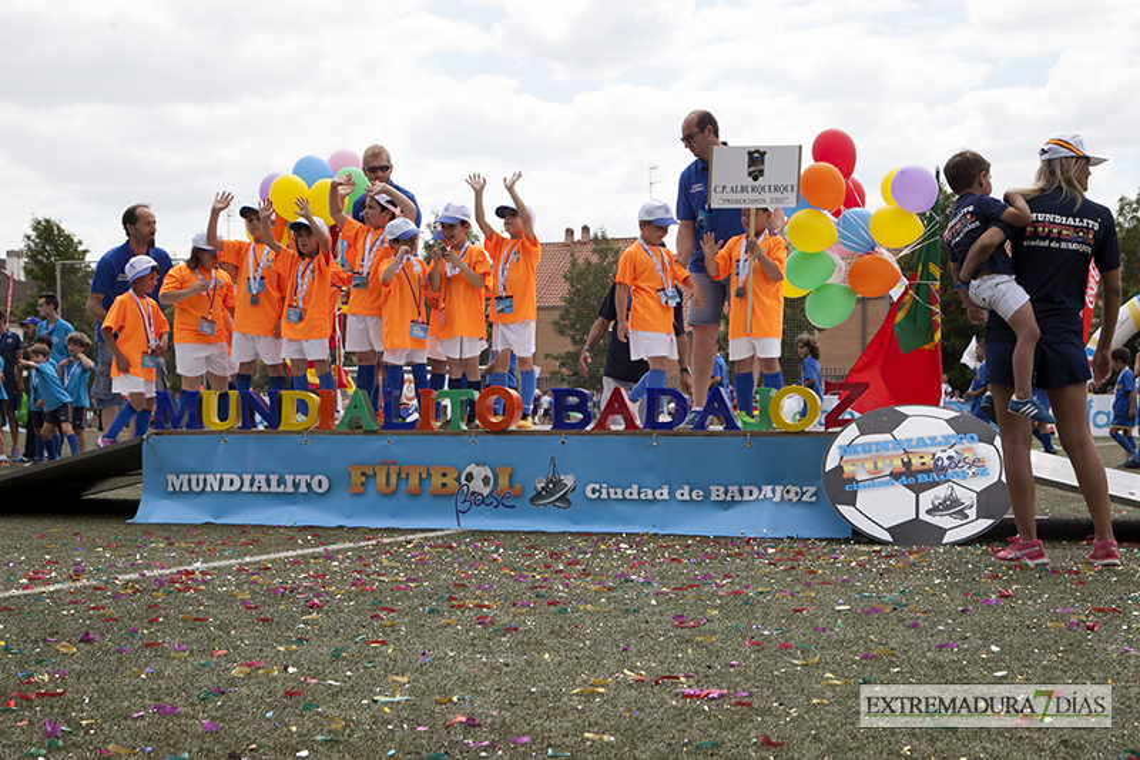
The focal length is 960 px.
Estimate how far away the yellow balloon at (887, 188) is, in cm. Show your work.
Opposite edges: (892, 168), (889, 204)
Physical size ~ 29.1 cm
Apparent size = sqrt((892 - 889)**2 + (204 - 168)**2) = 36 px
Distance = focal length * physical size / apparent size = 960 * 29.1 / 36 = 776.0 cm
